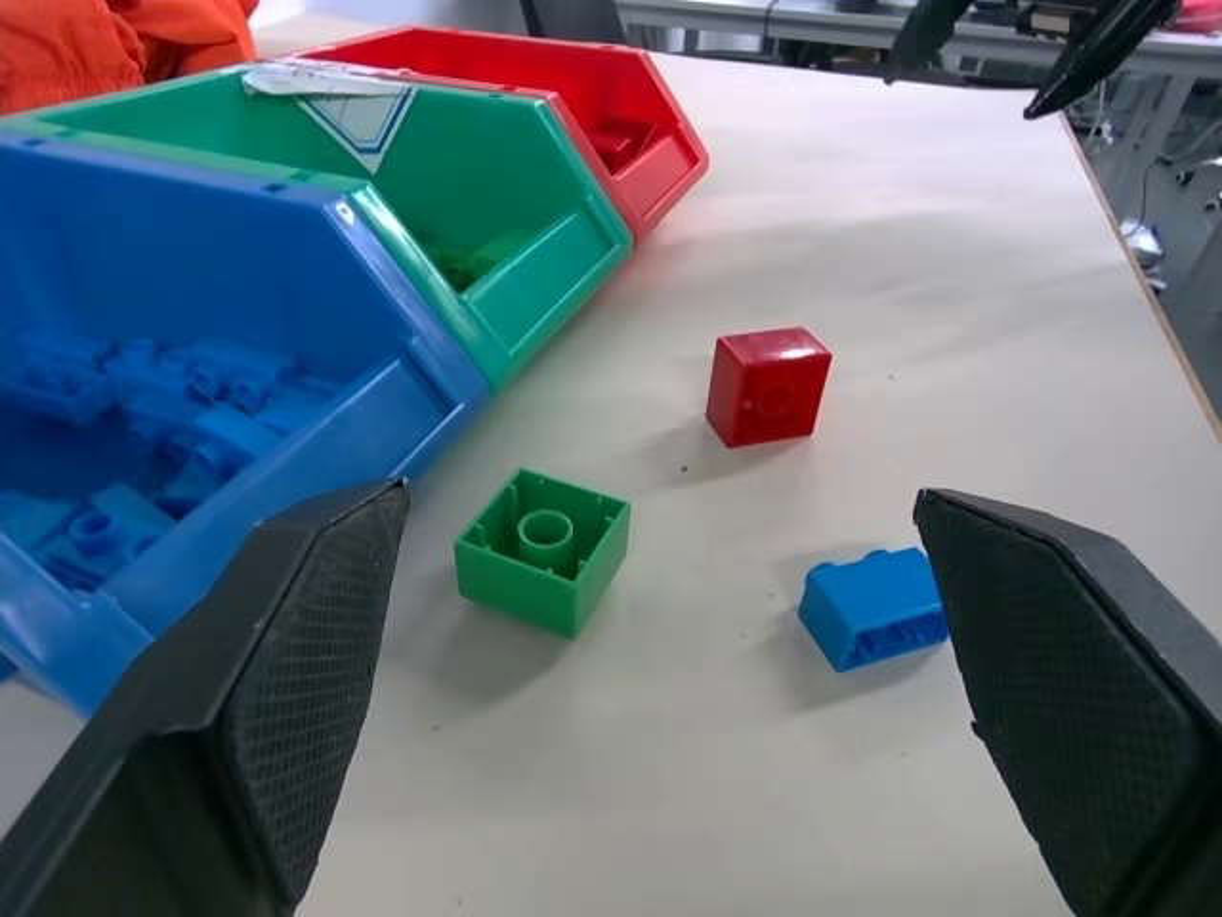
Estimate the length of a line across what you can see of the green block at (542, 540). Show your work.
True size ≈ 3.5 cm
Edge pixels: (514, 613), (566, 483)
Size in pixels = √((566 − 514)² + (613 − 483)²) = 140 px
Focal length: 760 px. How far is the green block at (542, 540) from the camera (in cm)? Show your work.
Depth = focal length × true size / size in pixels = 760 × 3.5 / 140 = 19.0 cm
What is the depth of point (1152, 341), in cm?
31.4
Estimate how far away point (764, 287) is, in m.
0.34
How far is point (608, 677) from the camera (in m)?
0.17
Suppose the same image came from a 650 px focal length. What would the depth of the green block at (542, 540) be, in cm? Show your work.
Depth = focal length × true size / size in pixels = 650 × 3.5 / 140 = 16.2 cm
